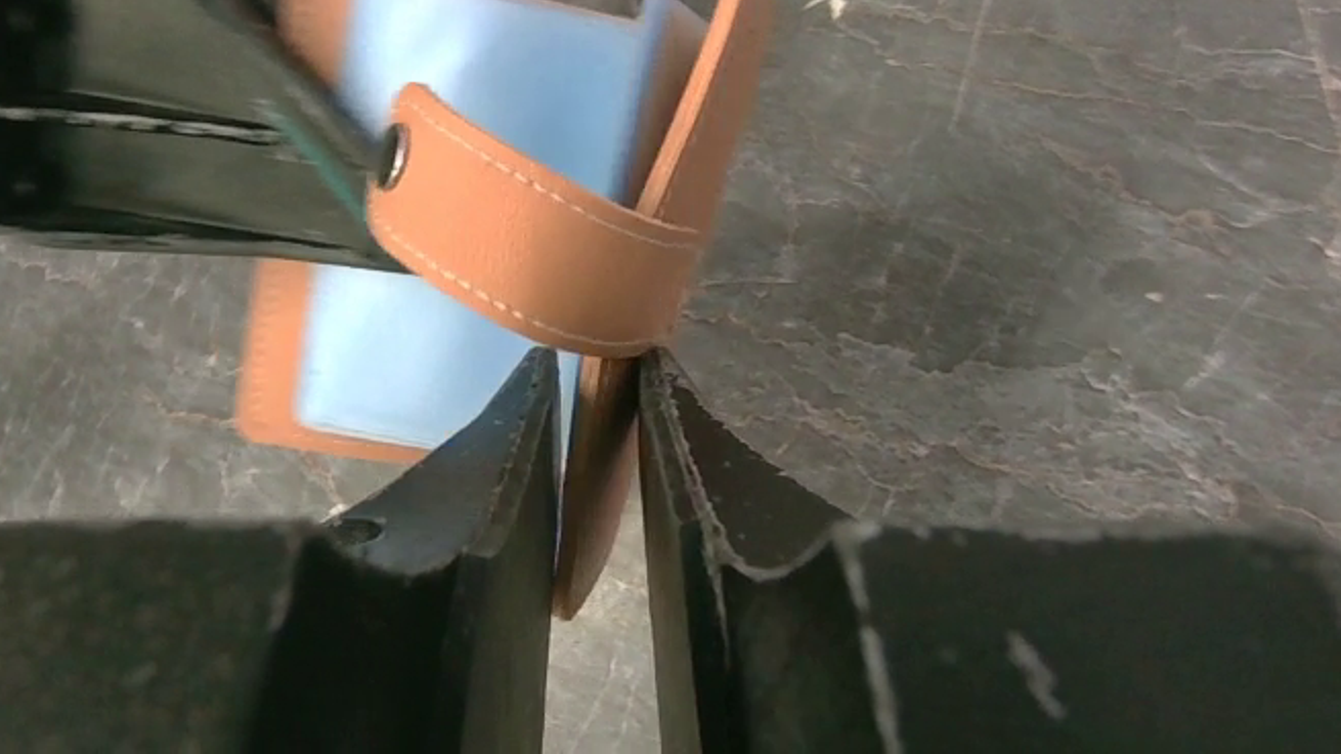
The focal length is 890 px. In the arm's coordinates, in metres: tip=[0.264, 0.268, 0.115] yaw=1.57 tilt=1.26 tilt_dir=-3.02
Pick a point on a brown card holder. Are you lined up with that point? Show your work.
Brown card holder: pixel (566, 263)
Where the gripper would land, going straight down: (598, 364)
Error right in the picture ≈ 0.007 m (measured in the arm's xy plane; from this camera angle, the point appears left of the landing spot)
Error up in the picture ≈ 0.006 m
Picture right, in the arm's axes = (cos(yaw), sin(yaw)) = (cos(1.57), sin(1.57)) = (0.001, 1.000)
Picture up, in the arm's axes = (-sin(yaw), cos(yaw)) = (-1.000, 0.001)
Move = error right × picture right + error up × picture up = 0.007 × (0.001, 1.000) + 0.006 × (-1.000, 0.001) = (-0.006, 0.007) m
Target = tip + move = (0.264, 0.268) + (-0.006, 0.007) = (0.258, 0.275) m
Distance to move = √((-0.006)² + 0.007²) = 0.009 m
Lined up (within 0.02 m)? 0.009 < 0.02, so yes
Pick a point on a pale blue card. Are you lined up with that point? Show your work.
Pale blue card: pixel (537, 66)
Where the gripper would land, going straight down: (598, 364)
Error right in the picture ≈ -0.011 m
Error up in the picture ≈ 0.058 m
Picture right, in the arm's axes = (cos(yaw), sin(yaw)) = (cos(1.57), sin(1.57)) = (0.001, 1.000)
Picture up, in the arm's axes = (-sin(yaw), cos(yaw)) = (-1.000, 0.001)
Move = error right × picture right + error up × picture up = -0.011 × (0.001, 1.000) + 0.058 × (-1.000, 0.001) = (-0.058, -0.011) m
Target = tip + move = (0.264, 0.268) + (-0.058, -0.011) = (0.206, 0.257) m
Distance to move = √((-0.058)² + (-0.011)²) = 0.059 m
Lined up (within 0.02 m)? 0.059 ≥ 0.02, so no
